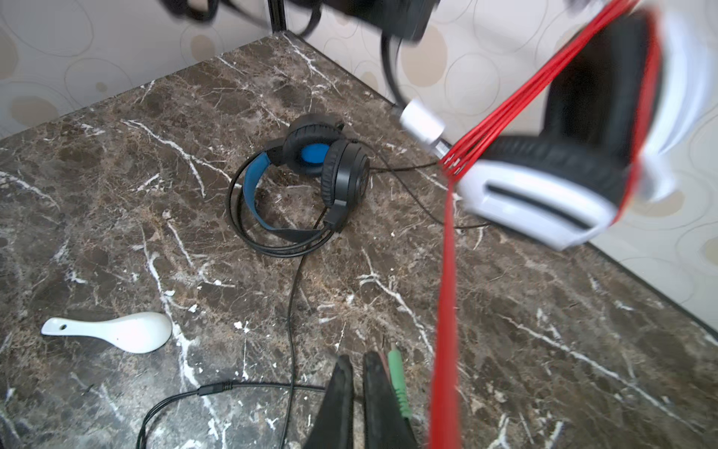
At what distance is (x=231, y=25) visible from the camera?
628mm

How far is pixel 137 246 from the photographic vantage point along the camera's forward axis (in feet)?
1.170

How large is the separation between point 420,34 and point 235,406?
1.224ft

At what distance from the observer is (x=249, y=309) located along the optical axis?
0.335 meters

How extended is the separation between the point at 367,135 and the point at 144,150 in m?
0.400

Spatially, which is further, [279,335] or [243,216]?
[243,216]

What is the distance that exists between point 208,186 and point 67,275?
19.9 centimetres

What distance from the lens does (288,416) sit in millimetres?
287

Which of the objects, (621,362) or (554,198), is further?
(621,362)

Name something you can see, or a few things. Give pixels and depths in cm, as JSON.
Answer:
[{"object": "green plug", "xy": [398, 377], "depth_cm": 31.4}, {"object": "black headphones", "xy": [310, 175], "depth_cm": 43.3}, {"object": "ear cups", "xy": [544, 202], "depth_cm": 13.8}]

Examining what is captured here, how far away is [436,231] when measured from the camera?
42.7cm

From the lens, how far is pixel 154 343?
29.7 cm

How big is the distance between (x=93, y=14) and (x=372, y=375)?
28.48 inches

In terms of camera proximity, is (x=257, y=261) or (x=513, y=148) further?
(x=257, y=261)

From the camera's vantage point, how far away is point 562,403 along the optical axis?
0.325 m

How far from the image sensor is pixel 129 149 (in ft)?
1.421

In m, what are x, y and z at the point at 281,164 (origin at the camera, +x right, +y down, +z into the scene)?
(-0.133, -0.091, 0.432)

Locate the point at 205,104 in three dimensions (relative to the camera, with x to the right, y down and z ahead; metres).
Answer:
(-0.306, -0.217, 0.503)
